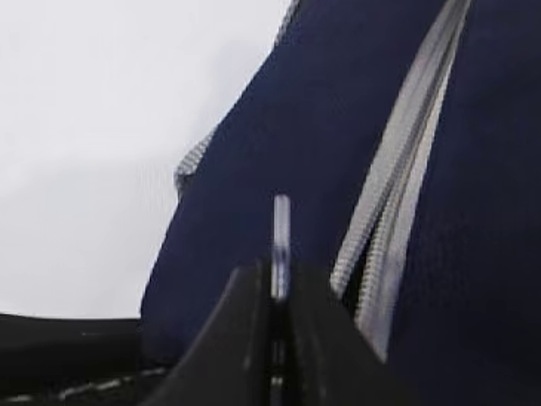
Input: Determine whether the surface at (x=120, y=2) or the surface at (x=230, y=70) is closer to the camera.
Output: The surface at (x=230, y=70).
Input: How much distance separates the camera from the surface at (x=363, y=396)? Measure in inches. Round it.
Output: 3 inches.
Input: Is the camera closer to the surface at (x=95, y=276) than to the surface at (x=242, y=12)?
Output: Yes.
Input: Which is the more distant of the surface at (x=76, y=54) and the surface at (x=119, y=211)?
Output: The surface at (x=76, y=54).
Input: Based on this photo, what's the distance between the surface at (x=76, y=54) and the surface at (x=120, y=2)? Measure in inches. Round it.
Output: 3 inches.
